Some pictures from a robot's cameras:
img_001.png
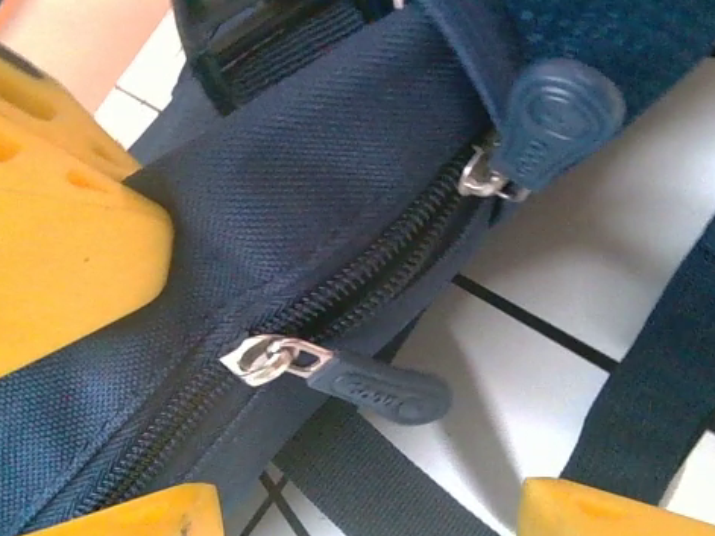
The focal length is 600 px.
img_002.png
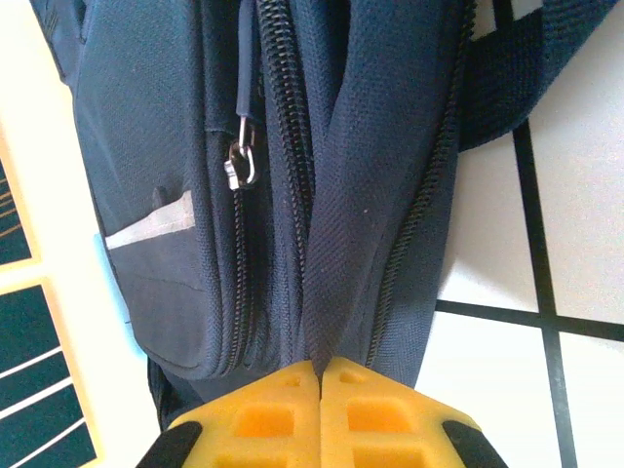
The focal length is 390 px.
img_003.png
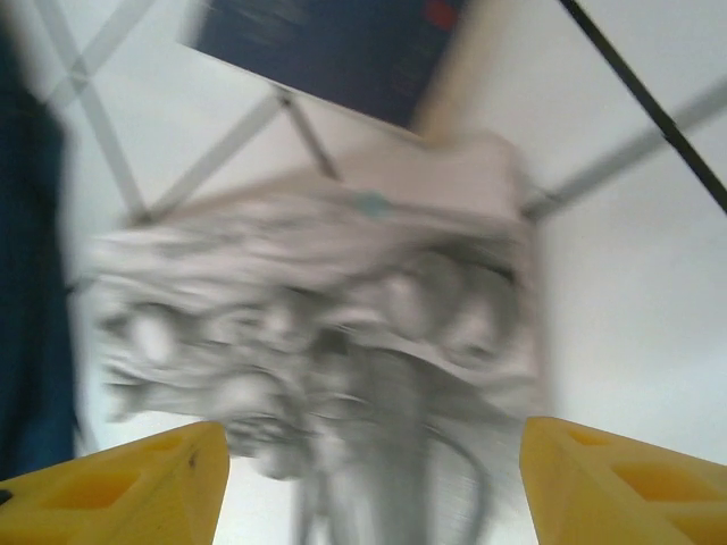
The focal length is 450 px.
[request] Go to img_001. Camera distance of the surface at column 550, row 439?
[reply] The range from the camera to the surface at column 550, row 439 is 6.3 inches.
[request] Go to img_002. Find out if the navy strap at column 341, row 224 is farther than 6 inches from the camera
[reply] no
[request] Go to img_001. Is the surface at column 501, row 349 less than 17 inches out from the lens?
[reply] yes
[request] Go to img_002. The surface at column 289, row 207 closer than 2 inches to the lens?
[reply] no
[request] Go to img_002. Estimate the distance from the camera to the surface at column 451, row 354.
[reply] From where the picture was taken, the surface at column 451, row 354 is about 4.6 inches away.
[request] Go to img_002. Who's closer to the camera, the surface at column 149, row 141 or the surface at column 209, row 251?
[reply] Looking at the surface at column 149, row 141 and the surface at column 209, row 251, the camera sits closer to the surface at column 209, row 251.
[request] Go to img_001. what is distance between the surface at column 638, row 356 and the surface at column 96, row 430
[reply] The Euclidean distance from the surface at column 638, row 356 to the surface at column 96, row 430 measures 4.9 inches.
